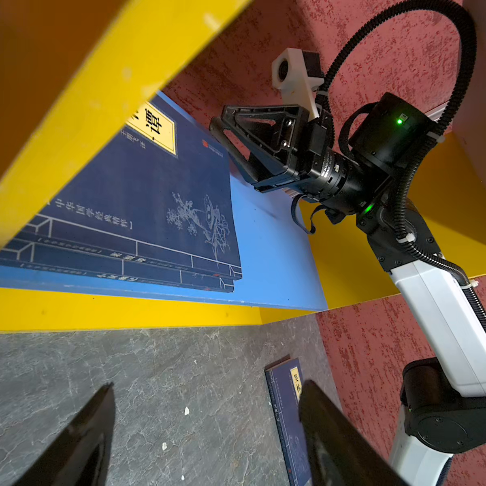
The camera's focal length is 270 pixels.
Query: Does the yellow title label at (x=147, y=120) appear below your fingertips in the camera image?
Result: no
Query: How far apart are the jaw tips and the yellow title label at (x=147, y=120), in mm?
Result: approximately 181 millimetres
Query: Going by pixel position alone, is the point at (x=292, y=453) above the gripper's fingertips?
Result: no
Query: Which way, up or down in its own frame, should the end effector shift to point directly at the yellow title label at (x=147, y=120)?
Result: up
